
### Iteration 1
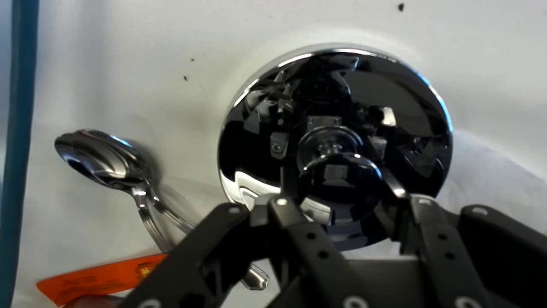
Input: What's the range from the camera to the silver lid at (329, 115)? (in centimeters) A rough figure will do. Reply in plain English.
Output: 16 cm from the camera.
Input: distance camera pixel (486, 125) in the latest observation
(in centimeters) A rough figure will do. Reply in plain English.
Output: Estimated at 18 cm.

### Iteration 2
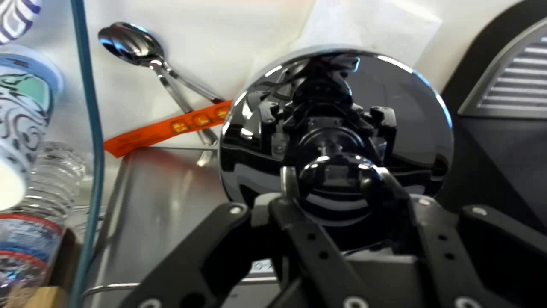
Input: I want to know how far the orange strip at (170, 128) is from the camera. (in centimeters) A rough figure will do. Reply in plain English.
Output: I'd estimate 35 cm.
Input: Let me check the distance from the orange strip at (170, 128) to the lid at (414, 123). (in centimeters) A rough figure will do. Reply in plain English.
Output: I get 26 cm.
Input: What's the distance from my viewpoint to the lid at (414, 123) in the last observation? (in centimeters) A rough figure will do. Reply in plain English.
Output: Looks like 17 cm.
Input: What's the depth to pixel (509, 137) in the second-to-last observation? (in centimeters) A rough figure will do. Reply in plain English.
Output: Its depth is about 18 cm.

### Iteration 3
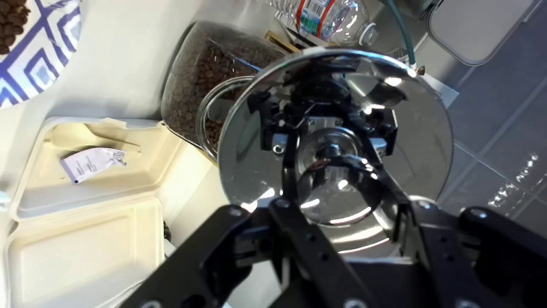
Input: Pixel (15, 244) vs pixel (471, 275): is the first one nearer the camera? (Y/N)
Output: N
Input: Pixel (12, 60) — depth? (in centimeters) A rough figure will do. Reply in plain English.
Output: Roughly 26 cm from the viewpoint.
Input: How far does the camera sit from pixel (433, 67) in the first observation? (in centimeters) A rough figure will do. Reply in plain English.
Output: Its depth is about 16 cm.
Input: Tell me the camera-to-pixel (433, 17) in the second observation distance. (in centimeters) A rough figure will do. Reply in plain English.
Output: Pixel (433, 17) in the second observation sits about 29 cm away.

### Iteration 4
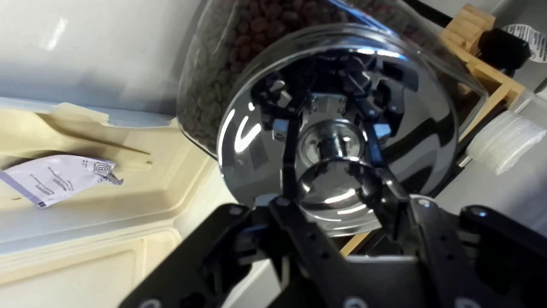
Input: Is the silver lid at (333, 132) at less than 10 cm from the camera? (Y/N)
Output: N
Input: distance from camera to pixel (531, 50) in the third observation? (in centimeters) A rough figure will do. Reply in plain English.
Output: Roughly 96 cm from the viewpoint.
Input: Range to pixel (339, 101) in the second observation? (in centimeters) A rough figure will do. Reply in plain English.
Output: Maybe 16 cm.
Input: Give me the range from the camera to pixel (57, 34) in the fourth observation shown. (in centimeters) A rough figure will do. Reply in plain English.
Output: It's roughly 19 cm from the lens.
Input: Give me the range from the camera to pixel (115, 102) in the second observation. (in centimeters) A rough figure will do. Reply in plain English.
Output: About 32 cm.
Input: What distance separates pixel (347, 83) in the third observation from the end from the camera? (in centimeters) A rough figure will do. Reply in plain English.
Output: It's roughly 16 cm from the lens.
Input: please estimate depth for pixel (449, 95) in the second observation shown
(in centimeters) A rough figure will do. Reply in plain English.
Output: The depth is 35 cm.
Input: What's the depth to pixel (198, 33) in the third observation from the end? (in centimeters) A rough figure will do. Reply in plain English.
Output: It's roughly 28 cm from the lens.
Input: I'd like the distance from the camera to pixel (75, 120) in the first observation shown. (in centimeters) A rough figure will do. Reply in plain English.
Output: Looks like 18 cm.
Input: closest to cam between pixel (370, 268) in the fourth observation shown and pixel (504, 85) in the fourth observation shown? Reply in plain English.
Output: Pixel (370, 268) in the fourth observation shown is in front.
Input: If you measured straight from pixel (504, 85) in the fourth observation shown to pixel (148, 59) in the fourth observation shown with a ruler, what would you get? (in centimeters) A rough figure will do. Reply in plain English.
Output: Looks like 31 cm.
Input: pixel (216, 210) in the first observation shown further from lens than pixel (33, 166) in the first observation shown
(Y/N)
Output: N
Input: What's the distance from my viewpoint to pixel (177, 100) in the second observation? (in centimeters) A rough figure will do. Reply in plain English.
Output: Roughly 32 cm from the viewpoint.
